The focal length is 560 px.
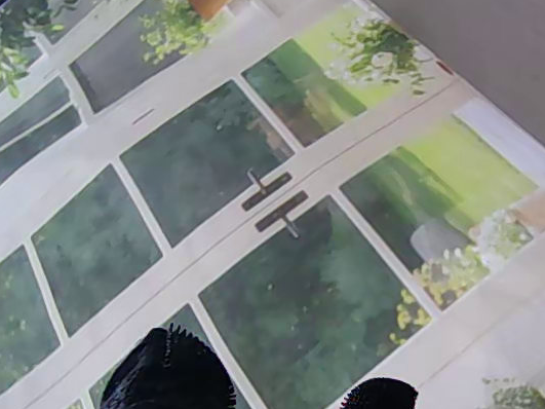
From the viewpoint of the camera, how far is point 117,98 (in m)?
1.01

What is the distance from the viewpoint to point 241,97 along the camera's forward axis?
2.902 ft

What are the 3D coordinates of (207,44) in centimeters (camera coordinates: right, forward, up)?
(-9.2, 99.1, 25.1)

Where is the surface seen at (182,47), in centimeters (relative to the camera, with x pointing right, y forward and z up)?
(-13.5, 101.5, 24.9)

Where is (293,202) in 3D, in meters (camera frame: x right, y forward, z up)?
(0.029, 0.722, 0.001)

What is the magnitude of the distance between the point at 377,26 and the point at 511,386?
22.67 inches

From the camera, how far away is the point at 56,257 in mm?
867

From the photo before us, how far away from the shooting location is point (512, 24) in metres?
0.47

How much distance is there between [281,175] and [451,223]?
246 millimetres

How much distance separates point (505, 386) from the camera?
487 mm

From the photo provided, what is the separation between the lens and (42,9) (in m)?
1.25

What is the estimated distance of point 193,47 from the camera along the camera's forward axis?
1.00 m

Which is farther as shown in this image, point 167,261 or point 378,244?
point 167,261

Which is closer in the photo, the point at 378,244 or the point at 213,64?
the point at 378,244

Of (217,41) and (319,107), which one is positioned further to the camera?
(217,41)

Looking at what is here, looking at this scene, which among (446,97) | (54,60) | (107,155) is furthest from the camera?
(54,60)

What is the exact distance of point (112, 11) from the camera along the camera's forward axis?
3.789 ft

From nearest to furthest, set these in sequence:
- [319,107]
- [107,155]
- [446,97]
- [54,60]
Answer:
[446,97] → [319,107] → [107,155] → [54,60]

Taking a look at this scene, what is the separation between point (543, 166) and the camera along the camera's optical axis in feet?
1.93

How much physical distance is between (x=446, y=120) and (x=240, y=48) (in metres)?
0.39

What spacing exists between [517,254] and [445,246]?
0.08m

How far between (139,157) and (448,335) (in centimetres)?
54.8

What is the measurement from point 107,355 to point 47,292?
0.531ft
